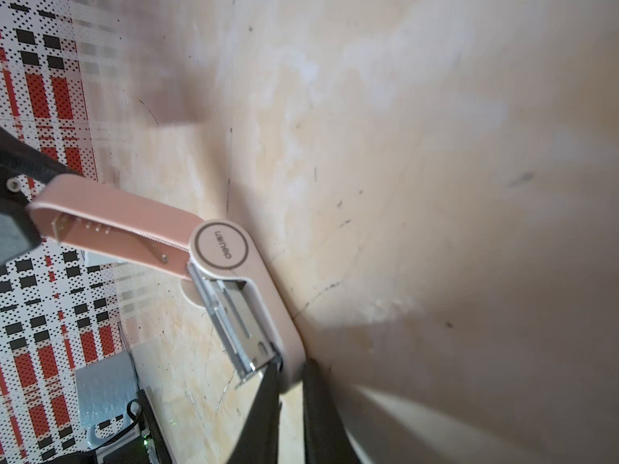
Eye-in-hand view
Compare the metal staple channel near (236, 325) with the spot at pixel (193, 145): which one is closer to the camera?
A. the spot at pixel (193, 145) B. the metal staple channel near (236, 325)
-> B.
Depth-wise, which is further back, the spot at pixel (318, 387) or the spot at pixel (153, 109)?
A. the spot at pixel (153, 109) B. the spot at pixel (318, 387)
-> A.
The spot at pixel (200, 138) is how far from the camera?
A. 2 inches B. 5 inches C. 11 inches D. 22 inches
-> B.
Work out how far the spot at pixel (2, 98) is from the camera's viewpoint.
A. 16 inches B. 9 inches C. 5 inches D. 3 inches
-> A.
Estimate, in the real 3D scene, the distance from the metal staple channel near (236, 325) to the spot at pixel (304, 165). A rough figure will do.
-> 2 inches
